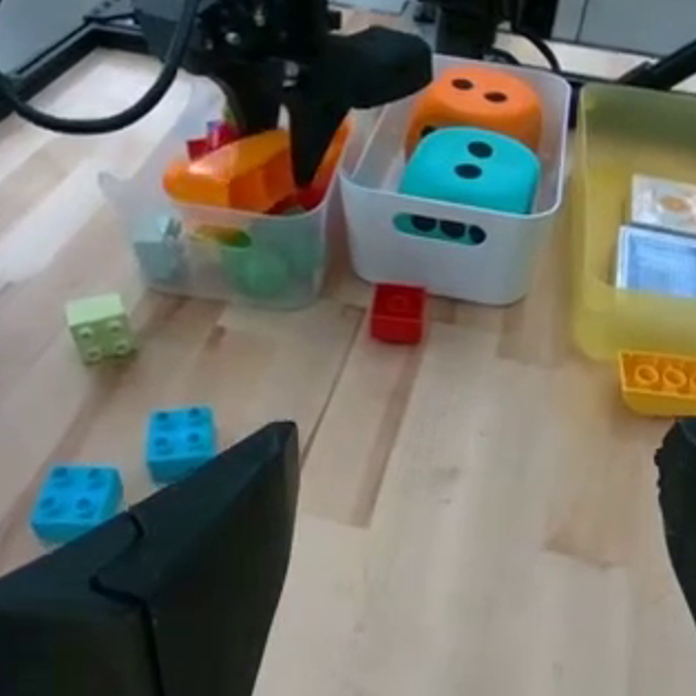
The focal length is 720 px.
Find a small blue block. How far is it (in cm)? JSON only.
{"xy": [80, 493], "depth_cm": 34.3}
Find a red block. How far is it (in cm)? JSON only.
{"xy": [398, 301], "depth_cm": 44.9}
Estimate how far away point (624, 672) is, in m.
0.319
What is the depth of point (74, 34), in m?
0.701
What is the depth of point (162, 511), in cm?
7.5
